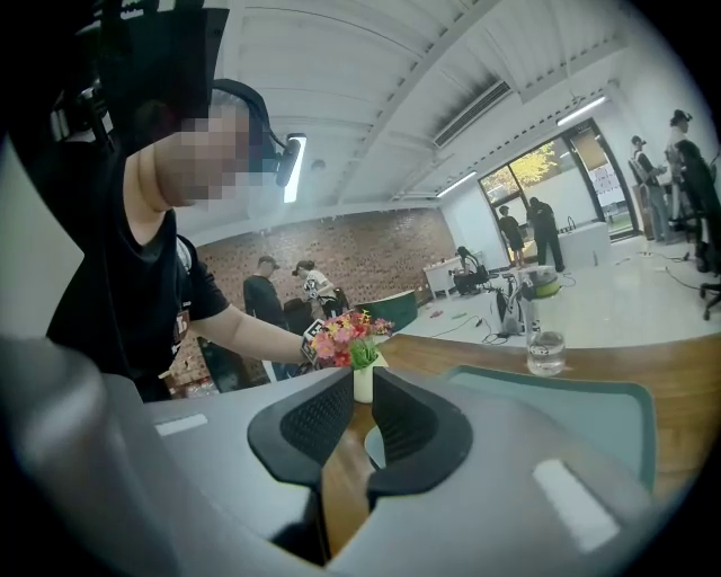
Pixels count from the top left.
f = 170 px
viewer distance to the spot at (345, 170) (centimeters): 265
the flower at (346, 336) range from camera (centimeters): 29
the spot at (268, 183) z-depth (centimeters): 215
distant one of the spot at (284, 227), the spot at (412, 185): spot at (412, 185)
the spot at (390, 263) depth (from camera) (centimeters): 375
